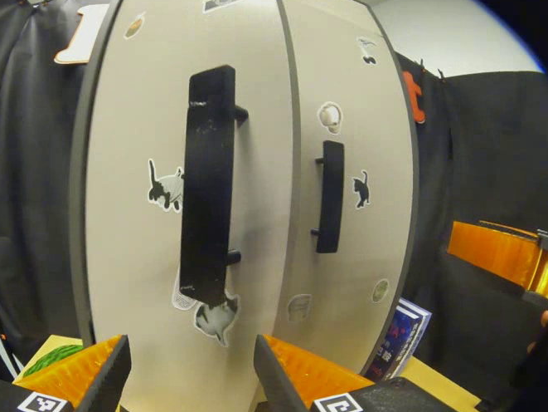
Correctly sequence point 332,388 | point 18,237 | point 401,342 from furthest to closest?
point 18,237 → point 401,342 → point 332,388

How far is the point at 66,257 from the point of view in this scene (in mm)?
508

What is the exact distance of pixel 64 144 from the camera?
499 mm

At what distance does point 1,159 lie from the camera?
15.65 inches

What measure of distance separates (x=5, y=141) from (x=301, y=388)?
0.818m

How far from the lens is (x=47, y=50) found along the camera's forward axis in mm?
444

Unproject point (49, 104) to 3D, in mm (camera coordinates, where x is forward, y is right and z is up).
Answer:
(470, -564, 339)

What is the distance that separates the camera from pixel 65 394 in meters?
0.048

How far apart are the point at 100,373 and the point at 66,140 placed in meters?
0.678

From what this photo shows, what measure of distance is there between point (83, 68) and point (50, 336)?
0.909m

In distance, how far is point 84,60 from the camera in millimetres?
464

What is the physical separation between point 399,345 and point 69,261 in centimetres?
76.8

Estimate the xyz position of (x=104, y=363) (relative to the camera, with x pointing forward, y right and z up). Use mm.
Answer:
(81, -70, -82)

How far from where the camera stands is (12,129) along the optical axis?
41.8cm

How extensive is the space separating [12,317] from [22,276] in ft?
0.506

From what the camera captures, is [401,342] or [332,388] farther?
[401,342]

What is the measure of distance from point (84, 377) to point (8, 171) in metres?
0.716

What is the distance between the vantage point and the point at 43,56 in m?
0.441

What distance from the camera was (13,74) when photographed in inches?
15.34

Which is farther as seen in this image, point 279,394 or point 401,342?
point 401,342

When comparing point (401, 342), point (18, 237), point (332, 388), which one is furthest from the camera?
point (18, 237)

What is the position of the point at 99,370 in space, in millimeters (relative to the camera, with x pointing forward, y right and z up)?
(74, -68, -81)
